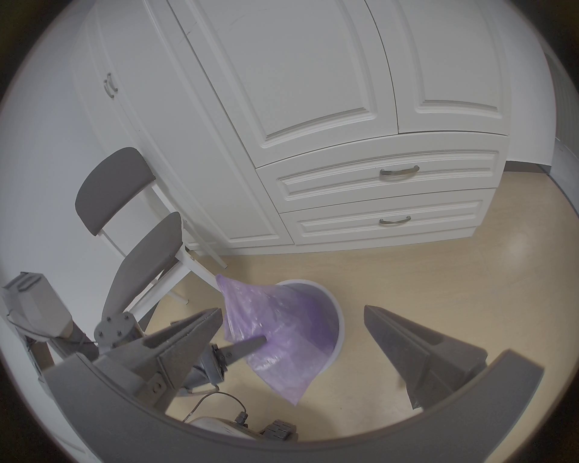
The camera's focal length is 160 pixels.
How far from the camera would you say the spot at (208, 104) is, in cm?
about 31.4 cm
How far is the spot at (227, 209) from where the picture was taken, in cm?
about 60.5 cm
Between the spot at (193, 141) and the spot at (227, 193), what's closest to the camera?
the spot at (193, 141)
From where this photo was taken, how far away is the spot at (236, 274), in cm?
about 80.1 cm
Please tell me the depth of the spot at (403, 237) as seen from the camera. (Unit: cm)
about 52.4 cm
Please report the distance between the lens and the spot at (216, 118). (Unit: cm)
about 34.3 cm
